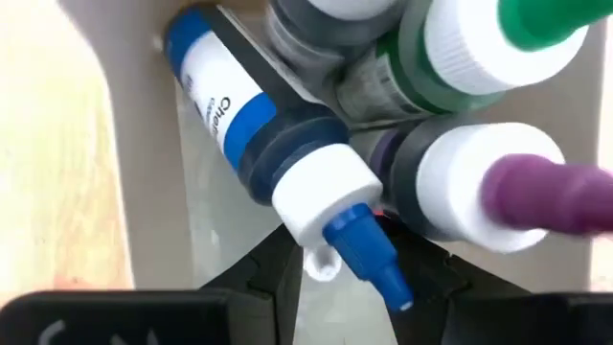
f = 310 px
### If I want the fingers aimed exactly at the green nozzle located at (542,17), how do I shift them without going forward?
Right: 32 millimeters / up: 63 millimeters.

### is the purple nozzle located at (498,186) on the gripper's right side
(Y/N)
Y.

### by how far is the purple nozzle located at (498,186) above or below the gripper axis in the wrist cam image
Up: 32 millimeters.

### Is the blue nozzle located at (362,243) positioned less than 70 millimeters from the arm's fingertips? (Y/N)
Y.

